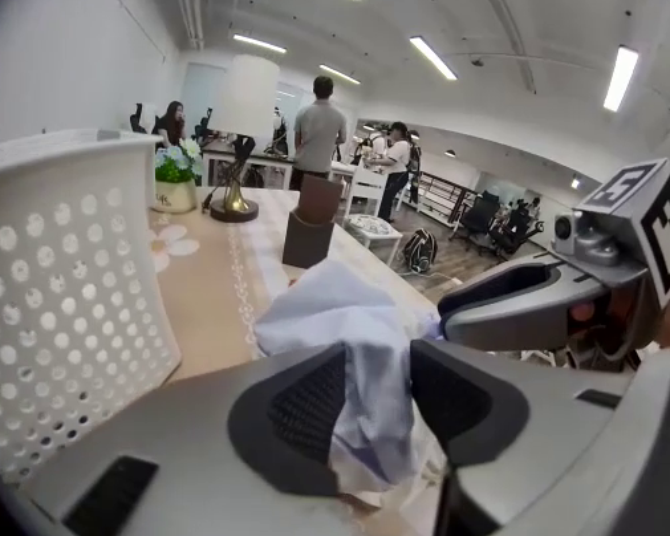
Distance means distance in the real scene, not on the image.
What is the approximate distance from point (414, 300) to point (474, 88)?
17.313ft

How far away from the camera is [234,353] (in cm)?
22.2

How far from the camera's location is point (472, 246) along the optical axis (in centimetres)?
318.7

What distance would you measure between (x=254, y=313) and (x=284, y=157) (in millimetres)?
1762

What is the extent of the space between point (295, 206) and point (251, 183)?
7.933 ft

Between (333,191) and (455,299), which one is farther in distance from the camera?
(333,191)

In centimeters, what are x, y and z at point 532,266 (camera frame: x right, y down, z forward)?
(16.0, 0.3, 11.6)

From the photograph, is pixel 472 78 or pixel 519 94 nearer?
pixel 519 94

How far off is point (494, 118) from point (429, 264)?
147.00 inches

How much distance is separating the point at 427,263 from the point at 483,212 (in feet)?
7.489

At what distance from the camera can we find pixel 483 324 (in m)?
0.097

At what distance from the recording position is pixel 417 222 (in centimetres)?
366.6

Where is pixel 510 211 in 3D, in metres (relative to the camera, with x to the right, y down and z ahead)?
(3.880, -1.200, 3.291)

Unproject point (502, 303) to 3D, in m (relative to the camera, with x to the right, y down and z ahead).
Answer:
(0.098, 0.024, 0.094)

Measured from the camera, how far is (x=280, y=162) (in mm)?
1608

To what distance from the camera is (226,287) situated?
30.2 centimetres

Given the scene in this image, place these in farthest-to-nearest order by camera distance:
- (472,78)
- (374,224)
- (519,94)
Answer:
(472,78)
(519,94)
(374,224)

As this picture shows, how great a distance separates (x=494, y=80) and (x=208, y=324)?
5.428 m

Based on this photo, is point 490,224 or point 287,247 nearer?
point 287,247

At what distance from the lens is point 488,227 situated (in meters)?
2.971

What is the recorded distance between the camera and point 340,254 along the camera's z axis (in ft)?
1.530

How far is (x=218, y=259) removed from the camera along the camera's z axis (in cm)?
35.0

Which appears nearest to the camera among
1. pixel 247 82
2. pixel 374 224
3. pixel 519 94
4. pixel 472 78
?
pixel 247 82
